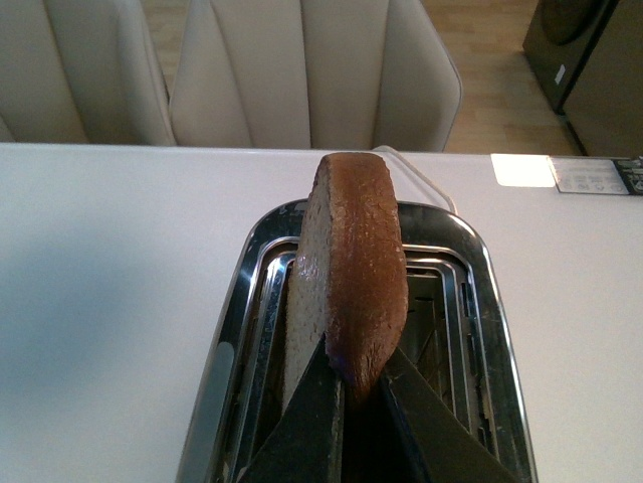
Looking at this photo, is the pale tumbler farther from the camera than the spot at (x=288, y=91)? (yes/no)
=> No pale tumbler in view, so I can't say.
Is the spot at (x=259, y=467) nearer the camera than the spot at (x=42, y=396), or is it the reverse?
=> the spot at (x=259, y=467)
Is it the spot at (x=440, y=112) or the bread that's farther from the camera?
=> the spot at (x=440, y=112)
